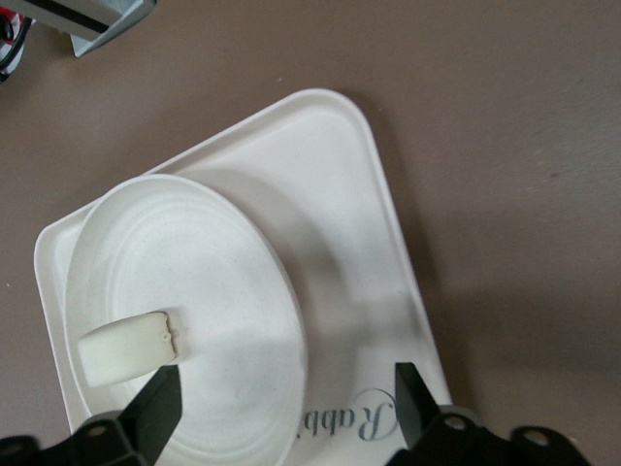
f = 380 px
Fingertips to the plate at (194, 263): how far? 9.9 centimetres
For the next grasp on the bun, shift left or shift right? left
How far does the hand have to reach forward to get level with the bun? 5.7 centimetres
